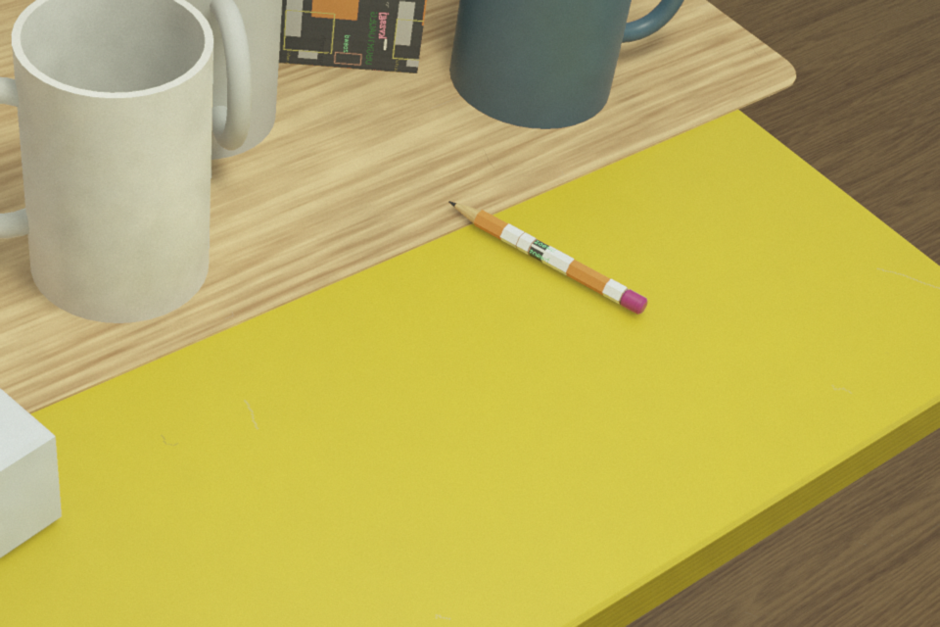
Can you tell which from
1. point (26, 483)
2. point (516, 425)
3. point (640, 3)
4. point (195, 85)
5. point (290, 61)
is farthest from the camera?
point (640, 3)

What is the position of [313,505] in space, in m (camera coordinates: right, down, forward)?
(-0.057, 0.070, 0.597)

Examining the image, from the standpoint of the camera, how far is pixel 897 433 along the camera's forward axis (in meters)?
0.671

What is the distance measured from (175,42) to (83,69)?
40 mm

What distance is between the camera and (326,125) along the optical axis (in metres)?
0.753

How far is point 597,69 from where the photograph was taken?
759 millimetres

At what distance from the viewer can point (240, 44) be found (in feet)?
2.140

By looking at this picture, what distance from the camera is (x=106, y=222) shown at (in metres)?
0.609

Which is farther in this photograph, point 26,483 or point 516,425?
point 516,425

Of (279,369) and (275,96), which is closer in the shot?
(279,369)

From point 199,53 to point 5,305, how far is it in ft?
0.424

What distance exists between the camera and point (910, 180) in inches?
79.14

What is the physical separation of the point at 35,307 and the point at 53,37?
0.108m

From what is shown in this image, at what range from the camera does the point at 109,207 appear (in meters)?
0.604

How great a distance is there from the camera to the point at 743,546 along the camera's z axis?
0.637 meters

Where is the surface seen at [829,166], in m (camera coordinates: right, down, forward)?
(0.446, -0.182, 2.011)

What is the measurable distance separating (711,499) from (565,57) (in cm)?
22.9
